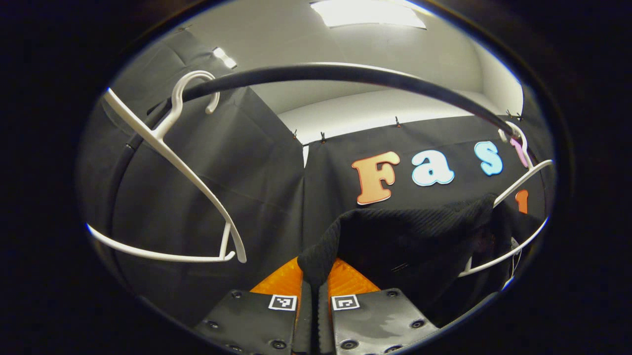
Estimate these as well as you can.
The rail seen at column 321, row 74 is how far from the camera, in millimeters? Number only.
93

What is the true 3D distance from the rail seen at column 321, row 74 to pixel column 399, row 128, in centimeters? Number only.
93.0

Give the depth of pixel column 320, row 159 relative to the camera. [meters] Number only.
1.028

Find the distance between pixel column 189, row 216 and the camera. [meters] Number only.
0.360

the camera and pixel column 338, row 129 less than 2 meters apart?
Yes

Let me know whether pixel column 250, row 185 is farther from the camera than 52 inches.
No

